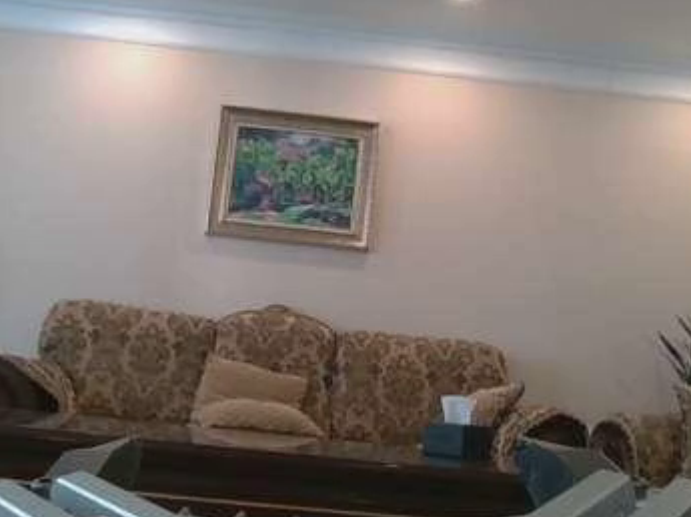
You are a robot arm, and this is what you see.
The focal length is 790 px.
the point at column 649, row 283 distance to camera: 3.965 meters.
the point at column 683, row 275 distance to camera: 3.995 meters.
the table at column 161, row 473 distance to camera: 1.505 meters.
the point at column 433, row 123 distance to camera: 4.000 meters.
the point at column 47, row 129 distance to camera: 3.775 meters.
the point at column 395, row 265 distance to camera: 3.844 meters.
